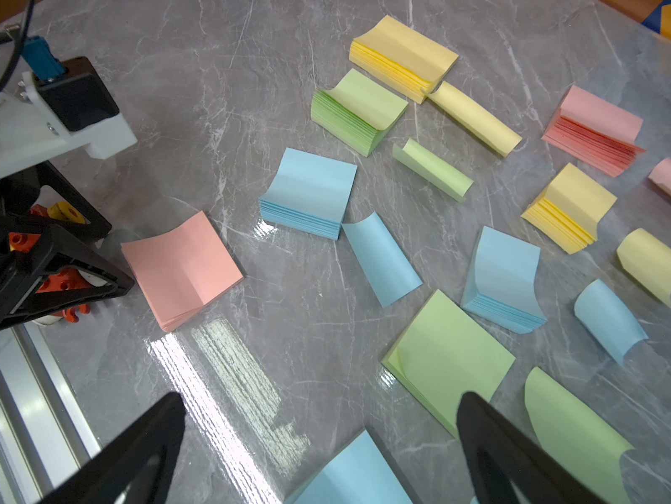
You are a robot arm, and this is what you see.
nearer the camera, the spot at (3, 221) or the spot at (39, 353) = spot at (3, 221)
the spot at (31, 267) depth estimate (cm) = 15.4
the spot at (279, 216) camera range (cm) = 26.3
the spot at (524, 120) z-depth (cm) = 31.8
